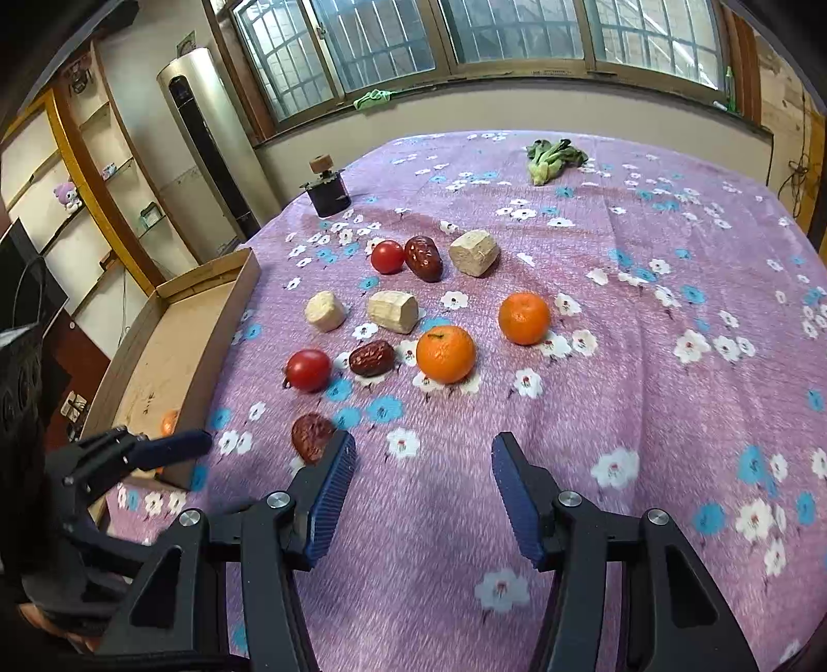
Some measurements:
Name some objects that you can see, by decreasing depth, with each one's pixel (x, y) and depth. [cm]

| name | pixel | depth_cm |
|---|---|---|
| green cloth | [376, 97] | 109.2 |
| green cloth | [548, 159] | 34.9 |
| cardboard box | [171, 356] | 29.6 |
| red cherry tomato | [388, 257] | 27.6 |
| brown dried date | [422, 256] | 25.7 |
| beige cut root piece | [323, 311] | 24.8 |
| beige cut root piece | [473, 253] | 23.6 |
| beige cut root piece | [397, 311] | 22.2 |
| brown dried date | [375, 358] | 20.8 |
| red cherry tomato | [307, 370] | 20.8 |
| brown dried date | [310, 433] | 17.3 |

